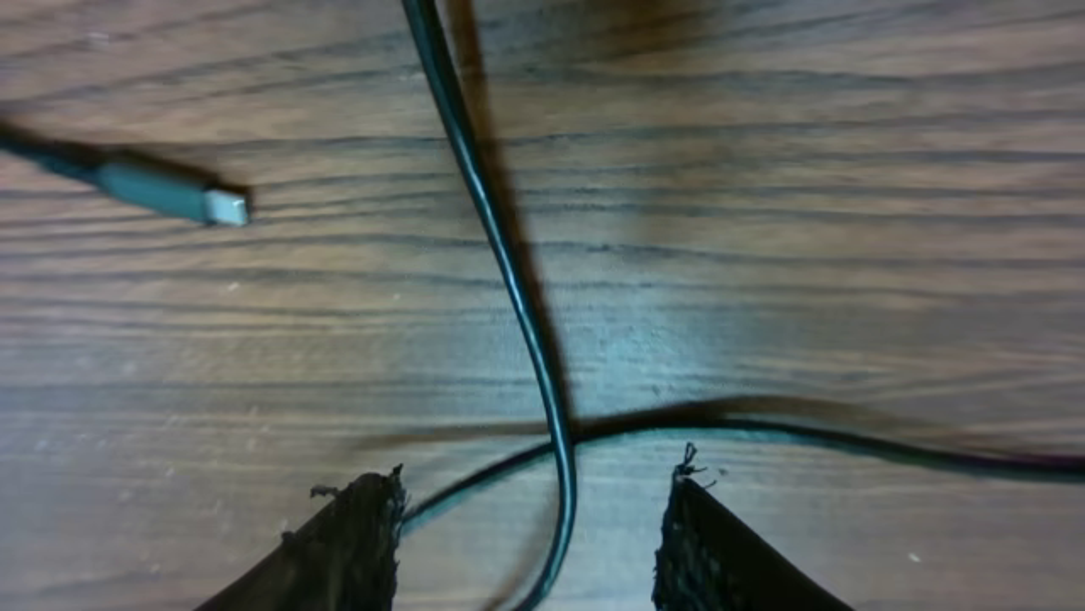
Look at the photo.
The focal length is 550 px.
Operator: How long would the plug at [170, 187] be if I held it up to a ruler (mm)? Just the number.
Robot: 32
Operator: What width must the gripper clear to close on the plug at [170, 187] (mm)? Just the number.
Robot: 10
